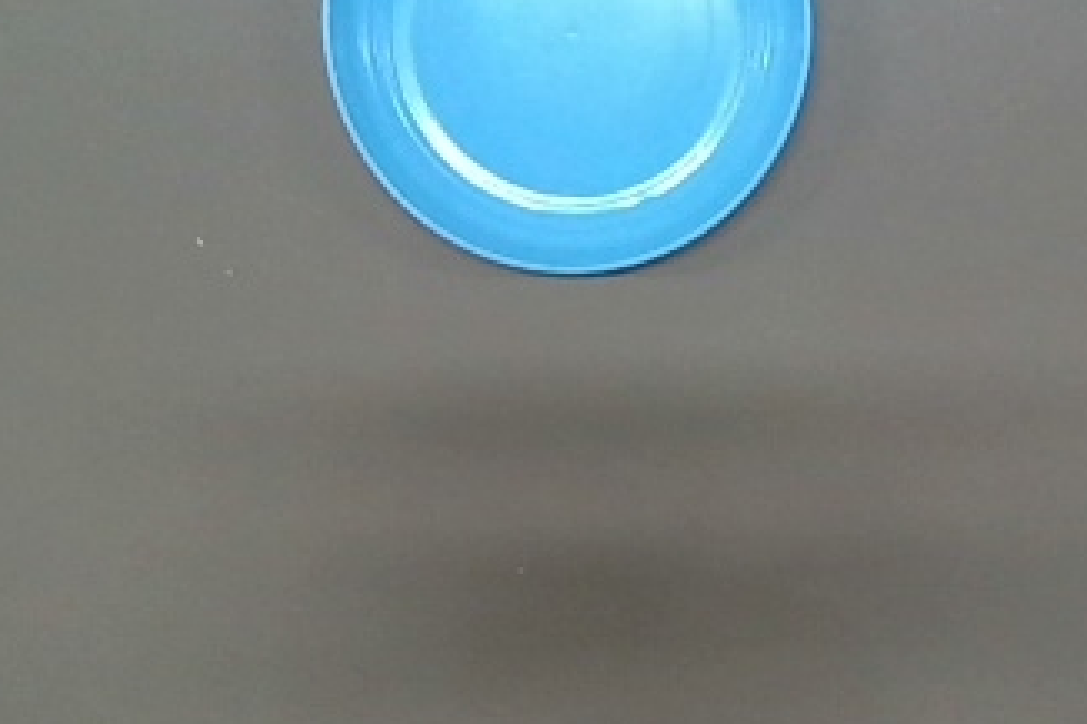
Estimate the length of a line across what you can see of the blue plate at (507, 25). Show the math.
Actual size ≈ 19.6 cm
Edges: (325, 25), (808, 25)
Size in the image = 808 - 325 = 483 px
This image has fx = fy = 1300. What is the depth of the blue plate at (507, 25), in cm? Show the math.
Distance = focal length * actual size / size in the image = 1300 * 19.6 / 483 = 52.8 cm
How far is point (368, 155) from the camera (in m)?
0.529
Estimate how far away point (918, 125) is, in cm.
55.0
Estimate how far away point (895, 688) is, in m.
0.591
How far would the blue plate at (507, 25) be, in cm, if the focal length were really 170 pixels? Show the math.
Distance = focal length * actual size / size in the image = 170 * 19.6 / 483 = 6.9 cm
